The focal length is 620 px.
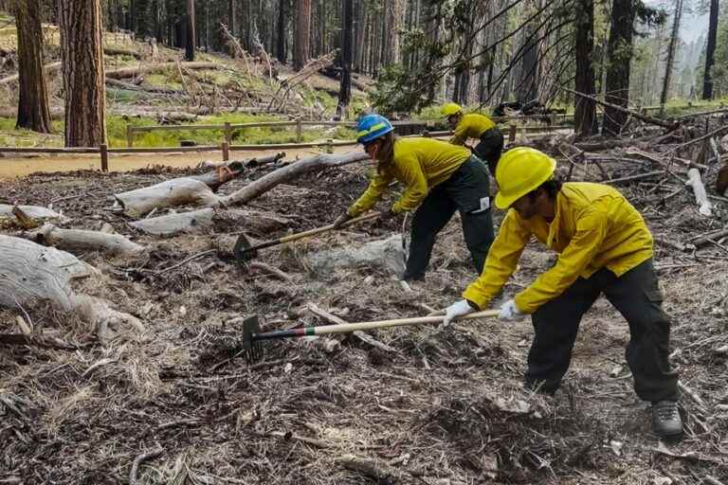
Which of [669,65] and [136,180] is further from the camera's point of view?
[669,65]

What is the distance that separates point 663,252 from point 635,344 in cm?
368

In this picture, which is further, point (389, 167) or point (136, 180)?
point (136, 180)

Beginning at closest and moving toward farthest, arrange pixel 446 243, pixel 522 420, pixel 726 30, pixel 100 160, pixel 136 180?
pixel 522 420, pixel 446 243, pixel 136 180, pixel 100 160, pixel 726 30

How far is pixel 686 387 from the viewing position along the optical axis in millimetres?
3600

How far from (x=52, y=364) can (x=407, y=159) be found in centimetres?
302

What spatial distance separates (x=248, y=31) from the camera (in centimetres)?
4712

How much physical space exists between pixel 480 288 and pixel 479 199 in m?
2.10

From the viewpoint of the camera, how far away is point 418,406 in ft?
11.2

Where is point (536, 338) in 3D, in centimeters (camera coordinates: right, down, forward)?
(96, 53, 344)

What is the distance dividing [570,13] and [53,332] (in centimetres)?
979

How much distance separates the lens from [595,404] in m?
3.61

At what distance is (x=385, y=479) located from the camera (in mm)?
2787

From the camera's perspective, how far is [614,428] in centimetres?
333

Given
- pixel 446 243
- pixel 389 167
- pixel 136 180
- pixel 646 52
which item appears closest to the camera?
pixel 389 167

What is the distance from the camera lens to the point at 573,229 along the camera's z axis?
3082 millimetres

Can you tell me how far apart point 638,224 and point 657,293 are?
36cm

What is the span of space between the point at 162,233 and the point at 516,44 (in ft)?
138

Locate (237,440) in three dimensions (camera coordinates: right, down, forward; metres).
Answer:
(-0.62, 0.97, 3.04)

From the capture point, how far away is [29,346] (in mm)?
3844

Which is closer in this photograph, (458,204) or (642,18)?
(458,204)

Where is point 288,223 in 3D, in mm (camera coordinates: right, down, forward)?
(-913, -235, 7539)

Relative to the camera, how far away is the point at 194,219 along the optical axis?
7.13m
